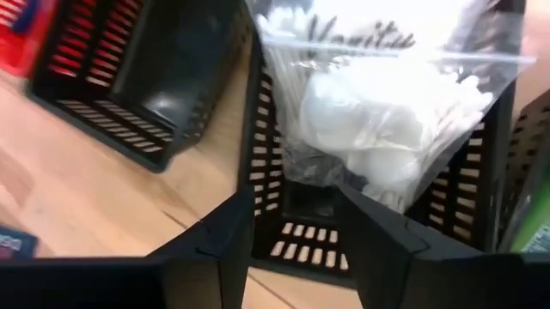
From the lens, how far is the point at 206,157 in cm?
20.4

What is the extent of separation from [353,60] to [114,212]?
8.28 inches

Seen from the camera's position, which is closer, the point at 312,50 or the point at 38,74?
the point at 312,50

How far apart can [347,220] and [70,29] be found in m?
0.202

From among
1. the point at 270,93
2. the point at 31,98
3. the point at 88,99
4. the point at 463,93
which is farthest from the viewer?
the point at 88,99

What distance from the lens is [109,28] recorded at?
0.646 feet

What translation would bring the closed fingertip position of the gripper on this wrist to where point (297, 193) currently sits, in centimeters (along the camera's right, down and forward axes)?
(0.5, 0.7, 7.6)

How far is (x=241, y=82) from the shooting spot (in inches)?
7.76

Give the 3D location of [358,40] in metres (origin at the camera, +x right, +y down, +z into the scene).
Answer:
(0.037, -0.050, 0.122)

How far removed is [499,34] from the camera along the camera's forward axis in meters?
0.116

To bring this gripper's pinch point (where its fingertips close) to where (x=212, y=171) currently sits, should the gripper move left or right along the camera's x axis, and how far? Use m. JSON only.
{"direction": "left", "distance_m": 0.055}

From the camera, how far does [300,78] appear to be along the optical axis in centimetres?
13.3

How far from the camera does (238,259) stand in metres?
0.076

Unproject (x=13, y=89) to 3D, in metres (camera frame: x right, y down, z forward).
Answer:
(-0.233, -0.058, 0.248)

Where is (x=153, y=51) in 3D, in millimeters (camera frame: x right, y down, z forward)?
(-93, -79, 214)

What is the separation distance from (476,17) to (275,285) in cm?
18.6

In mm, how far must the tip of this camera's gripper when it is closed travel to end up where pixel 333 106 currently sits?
46

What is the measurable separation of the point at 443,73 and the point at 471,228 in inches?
2.83

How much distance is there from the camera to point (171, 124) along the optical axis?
8.30 inches

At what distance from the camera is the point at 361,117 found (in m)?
0.125

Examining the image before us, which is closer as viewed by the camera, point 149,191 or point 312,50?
point 312,50

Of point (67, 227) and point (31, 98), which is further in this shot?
point (67, 227)

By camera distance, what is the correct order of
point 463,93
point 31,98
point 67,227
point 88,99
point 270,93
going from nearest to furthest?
point 463,93 → point 270,93 → point 31,98 → point 88,99 → point 67,227

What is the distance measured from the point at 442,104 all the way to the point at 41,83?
227mm

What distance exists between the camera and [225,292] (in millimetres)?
64

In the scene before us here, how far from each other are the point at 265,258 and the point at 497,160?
11.6 centimetres

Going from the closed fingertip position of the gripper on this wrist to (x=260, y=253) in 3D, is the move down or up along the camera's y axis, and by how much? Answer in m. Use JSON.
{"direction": "down", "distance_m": 0.034}
